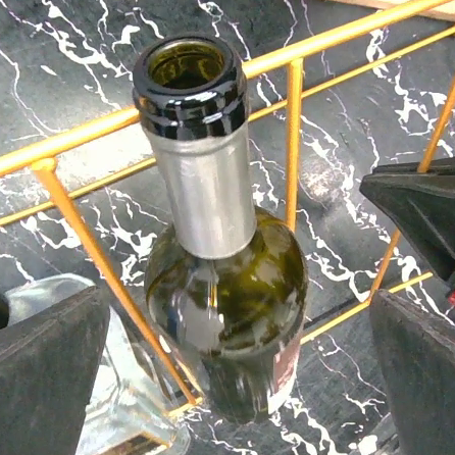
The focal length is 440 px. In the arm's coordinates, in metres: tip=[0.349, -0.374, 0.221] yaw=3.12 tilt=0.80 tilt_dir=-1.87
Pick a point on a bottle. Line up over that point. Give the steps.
Bottle: pixel (225, 267)
Going straight down, the gripper lands at: (224, 286)
Offset right in the image ~ 0.001 m
Offset up in the image ~ 0.008 m
Image right, in the arm's axes = (cos(yaw), sin(yaw)) = (cos(3.12), sin(3.12)) = (-1.000, 0.022)
Image up, in the arm's axes = (-sin(yaw), cos(yaw)) = (-0.022, -1.000)
Move = offset right * image right + offset up * image up = 0.001 * (-1.000, 0.022) + 0.008 * (-0.022, -1.000) = (-0.001, -0.008) m
Target = tip + move = (0.349, -0.374) + (-0.001, -0.008) = (0.348, -0.382) m
Length of the move = sqrt((-0.001)**2 + (-0.008)**2) = 0.008 m
Lined up before the move (within 0.02 m)? 0.008 < 0.02, so yes
